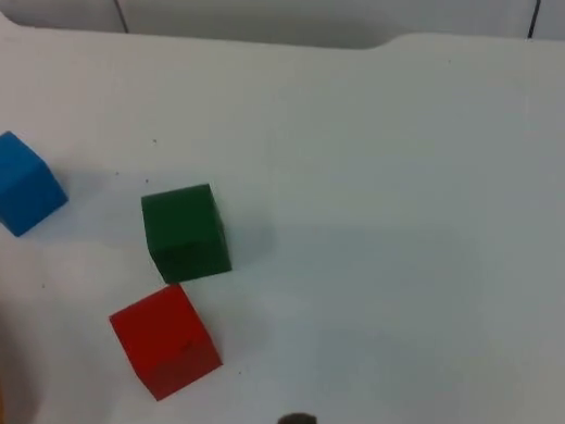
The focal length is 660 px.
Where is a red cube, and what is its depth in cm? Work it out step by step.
Pixel: (165, 339)
Edge pixels: (142, 300), (188, 383)
Apparent size = √((188 − 142)² + (383 − 300)²) = 95 px
Real size ≈ 6.4 cm
Distance from the camera = focal length × real size / apparent size = 660 × 6.4 / 95 = 44.5 cm
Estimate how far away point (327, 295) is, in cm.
49.3
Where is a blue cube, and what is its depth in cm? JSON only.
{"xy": [33, 195], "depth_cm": 50.7}
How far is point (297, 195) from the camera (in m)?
0.541
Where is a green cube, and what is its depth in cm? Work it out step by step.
Pixel: (187, 245)
Edge pixels: (175, 190), (194, 278)
Apparent size = √((194 − 175)² + (278 − 190)²) = 90 px
Real size ≈ 6.5 cm
Distance from the camera = focal length × real size / apparent size = 660 × 6.5 / 90 = 47.7 cm
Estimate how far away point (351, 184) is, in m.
0.546
